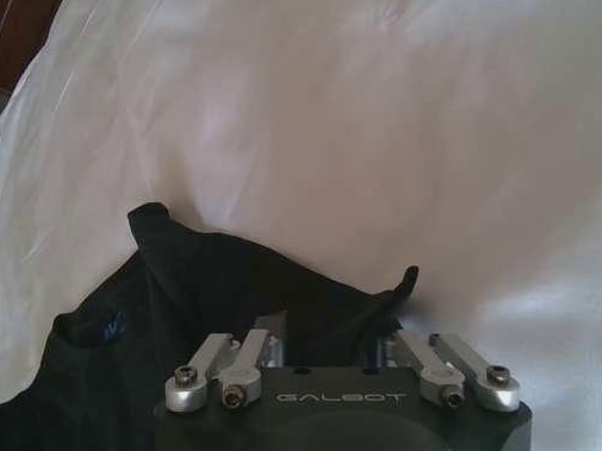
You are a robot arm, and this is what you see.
### Distance of the spot at pixel (53, 93) relative to the spot at pixel (143, 68) (cm)?
Around 46.4 centimetres, point to point.

### what is distance between the spot at pixel (118, 75) and the spot at pixel (185, 276)
Answer in cm.
approx 38.6 centimetres

### How much further from the lens than the spot at pixel (185, 276) is the spot at pixel (118, 75) (cm)?
That's about 27.1 centimetres.

